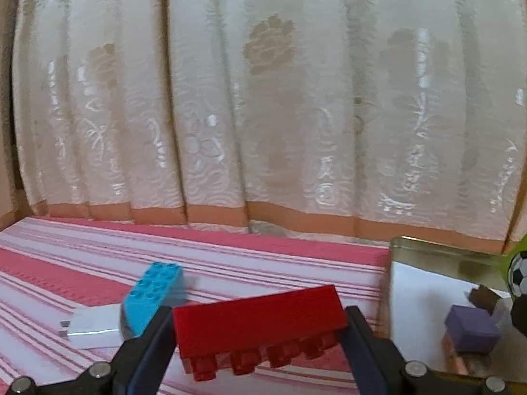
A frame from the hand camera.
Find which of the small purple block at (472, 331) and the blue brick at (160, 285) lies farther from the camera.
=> the blue brick
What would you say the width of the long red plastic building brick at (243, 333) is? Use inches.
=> 0.9 in
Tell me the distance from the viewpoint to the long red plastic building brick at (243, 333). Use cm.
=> 9.6 cm
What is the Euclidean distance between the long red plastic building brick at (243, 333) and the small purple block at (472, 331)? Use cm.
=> 18.4 cm
